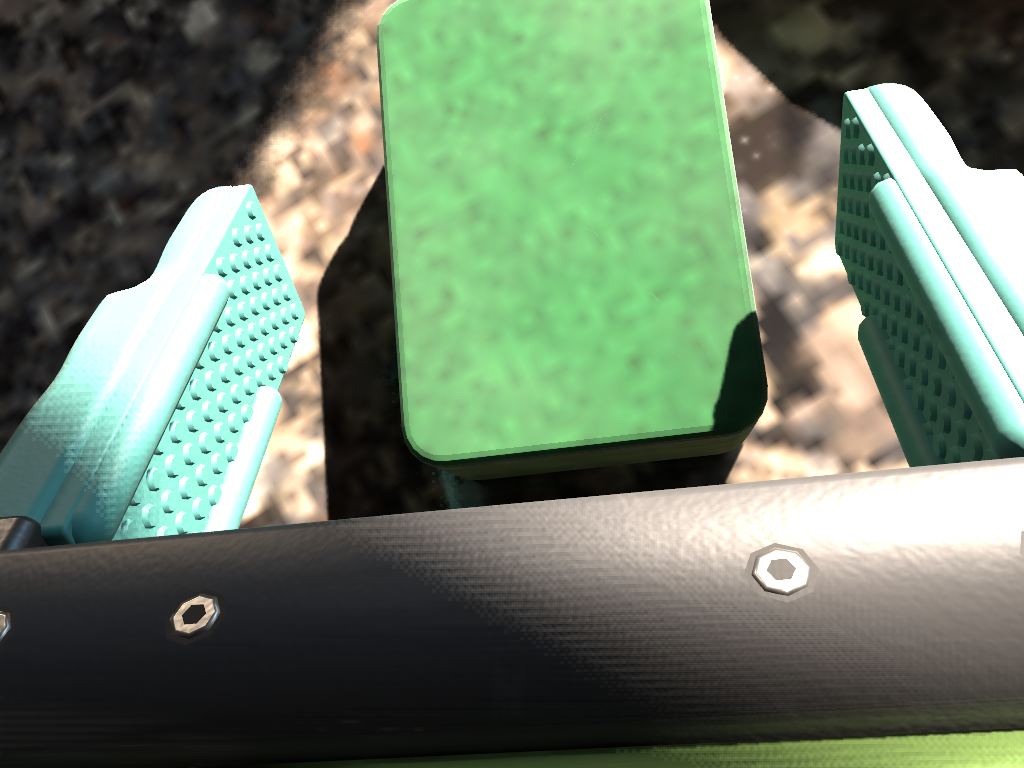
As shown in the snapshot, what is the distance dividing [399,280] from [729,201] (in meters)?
0.061

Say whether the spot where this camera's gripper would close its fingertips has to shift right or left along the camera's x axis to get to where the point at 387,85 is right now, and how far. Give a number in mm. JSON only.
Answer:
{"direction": "left", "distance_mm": 30}

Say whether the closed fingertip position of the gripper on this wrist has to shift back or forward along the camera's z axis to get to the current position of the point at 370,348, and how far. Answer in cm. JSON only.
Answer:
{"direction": "forward", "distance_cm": 4.7}

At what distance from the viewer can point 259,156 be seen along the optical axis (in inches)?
8.35

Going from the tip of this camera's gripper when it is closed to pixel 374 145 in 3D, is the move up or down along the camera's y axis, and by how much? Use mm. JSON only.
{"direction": "up", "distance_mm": 27}

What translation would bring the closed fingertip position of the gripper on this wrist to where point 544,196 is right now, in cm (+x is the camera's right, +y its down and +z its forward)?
(0.0, -0.6, 1.3)

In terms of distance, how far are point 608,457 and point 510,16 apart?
3.41 inches

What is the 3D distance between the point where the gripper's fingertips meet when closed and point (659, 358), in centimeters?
3.2

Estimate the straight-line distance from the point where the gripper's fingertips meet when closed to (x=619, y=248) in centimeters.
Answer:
1.6

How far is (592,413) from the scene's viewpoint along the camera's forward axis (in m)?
0.154

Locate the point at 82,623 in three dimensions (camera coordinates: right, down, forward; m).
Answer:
(-0.033, 0.019, 0.069)

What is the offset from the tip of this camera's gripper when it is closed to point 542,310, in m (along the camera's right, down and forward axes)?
(0.000, 0.016, 0.008)

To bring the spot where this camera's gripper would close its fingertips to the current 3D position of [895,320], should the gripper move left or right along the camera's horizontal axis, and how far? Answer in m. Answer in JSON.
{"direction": "right", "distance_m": 0.046}

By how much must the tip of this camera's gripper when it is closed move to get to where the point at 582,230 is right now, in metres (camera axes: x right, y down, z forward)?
(0.007, 0.001, 0.010)

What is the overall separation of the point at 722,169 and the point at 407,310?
62 millimetres

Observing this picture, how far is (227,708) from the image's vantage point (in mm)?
61

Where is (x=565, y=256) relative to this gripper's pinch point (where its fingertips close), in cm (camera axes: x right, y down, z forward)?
(0.4, 0.6, 1.0)

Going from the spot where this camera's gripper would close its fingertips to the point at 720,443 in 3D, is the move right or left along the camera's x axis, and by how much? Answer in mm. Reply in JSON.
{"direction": "right", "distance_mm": 32}

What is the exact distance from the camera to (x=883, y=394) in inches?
4.71

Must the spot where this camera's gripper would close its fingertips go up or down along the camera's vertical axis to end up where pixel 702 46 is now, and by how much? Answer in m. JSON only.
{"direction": "up", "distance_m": 0.033}
